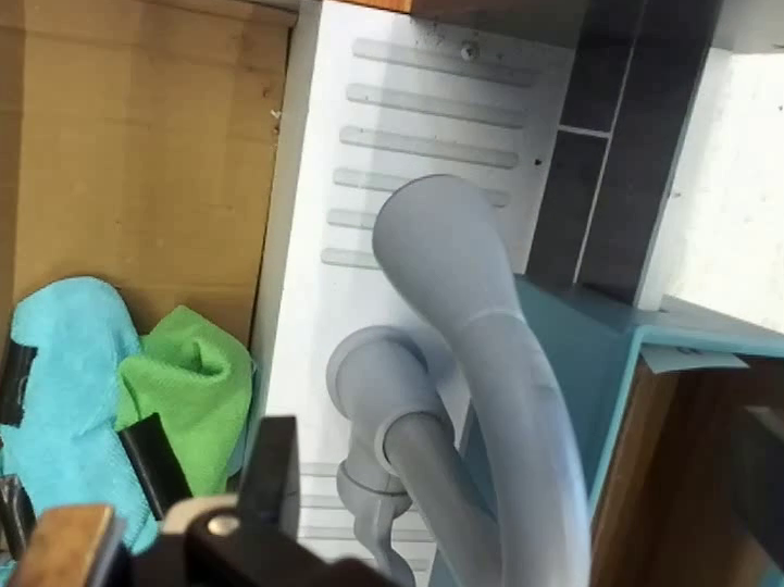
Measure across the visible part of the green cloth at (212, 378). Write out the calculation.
Actual size ≈ 5.8 cm
Opposite edges: (165, 433), (242, 345)
Size in the image = sqrt((242 - 165)^2 + (433 - 345)^2) = 117 px
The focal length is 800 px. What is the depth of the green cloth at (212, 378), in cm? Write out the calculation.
Depth = focal length * actual size / size in the image = 800 * 5.8 / 117 = 39.7 cm
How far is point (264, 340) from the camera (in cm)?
42.2
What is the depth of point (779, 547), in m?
0.14
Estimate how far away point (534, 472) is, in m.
0.21
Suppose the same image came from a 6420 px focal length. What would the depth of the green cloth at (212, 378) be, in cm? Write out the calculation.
Depth = focal length * actual size / size in the image = 6420 * 5.8 / 117 = 318.3 cm
